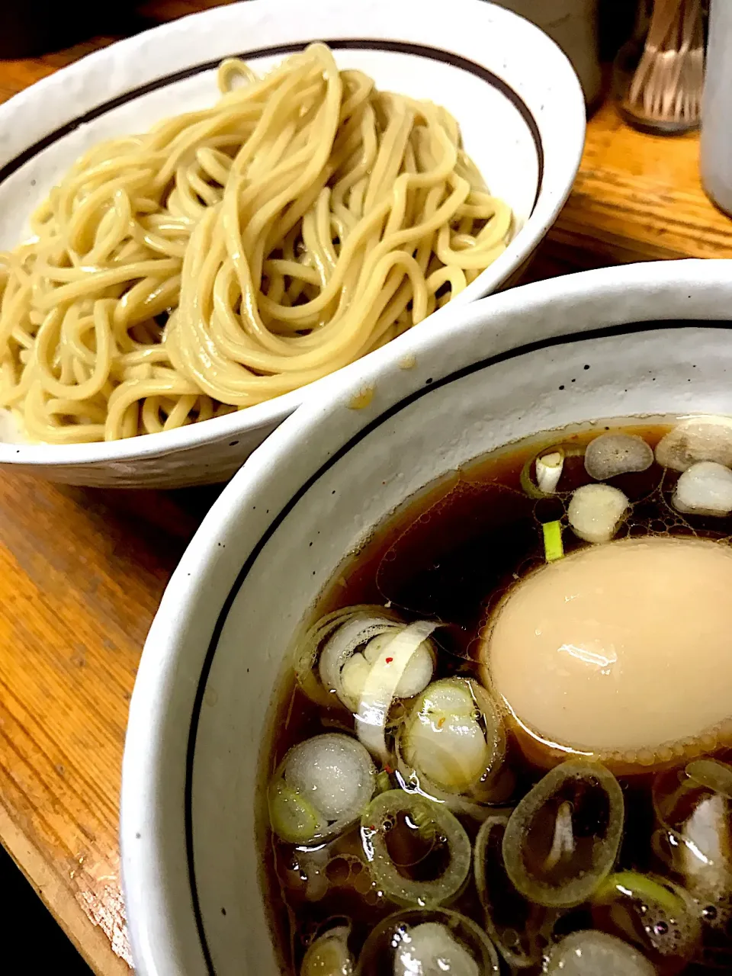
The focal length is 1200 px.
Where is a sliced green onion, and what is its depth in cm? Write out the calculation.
Position in the image: (508, 903)
Edge pixels: (481, 823), (532, 966)
Size in the image = √((532 − 481)² + (966 − 823)²) = 152 px
Physical size ≈ 2.3 cm
Depth = focal length × physical size / size in the image = 1200 × 2.3 / 152 = 18.2 cm
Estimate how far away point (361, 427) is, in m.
0.20
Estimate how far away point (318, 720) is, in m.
0.20
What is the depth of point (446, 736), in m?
0.20
